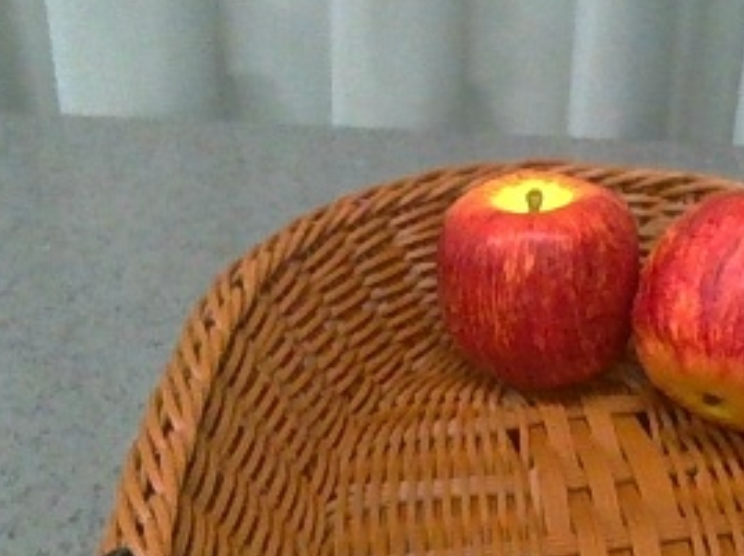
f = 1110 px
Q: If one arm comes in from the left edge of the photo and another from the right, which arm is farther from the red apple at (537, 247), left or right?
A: Left
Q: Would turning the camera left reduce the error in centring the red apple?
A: No
